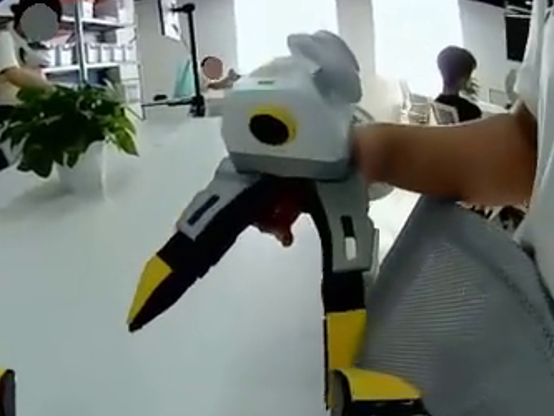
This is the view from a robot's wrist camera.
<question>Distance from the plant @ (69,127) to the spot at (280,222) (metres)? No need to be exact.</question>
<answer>0.71</answer>
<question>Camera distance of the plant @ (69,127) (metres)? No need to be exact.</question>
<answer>0.72</answer>
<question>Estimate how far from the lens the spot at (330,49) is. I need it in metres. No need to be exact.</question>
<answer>0.18</answer>
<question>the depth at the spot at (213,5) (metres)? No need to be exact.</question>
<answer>5.20</answer>
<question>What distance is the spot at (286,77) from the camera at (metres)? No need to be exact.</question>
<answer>0.18</answer>
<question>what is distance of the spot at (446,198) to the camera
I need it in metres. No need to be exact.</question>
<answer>0.32</answer>
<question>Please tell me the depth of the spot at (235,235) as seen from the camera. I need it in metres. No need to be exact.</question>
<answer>0.23</answer>
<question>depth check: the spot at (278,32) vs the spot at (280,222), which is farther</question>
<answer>spot at (278,32)</answer>
